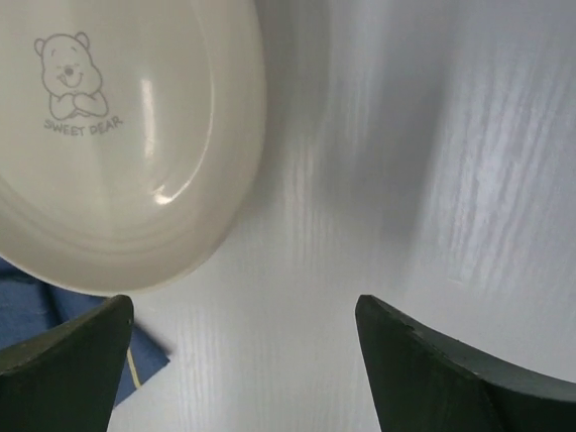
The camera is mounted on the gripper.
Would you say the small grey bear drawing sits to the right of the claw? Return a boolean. false
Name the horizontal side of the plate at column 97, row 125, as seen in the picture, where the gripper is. right
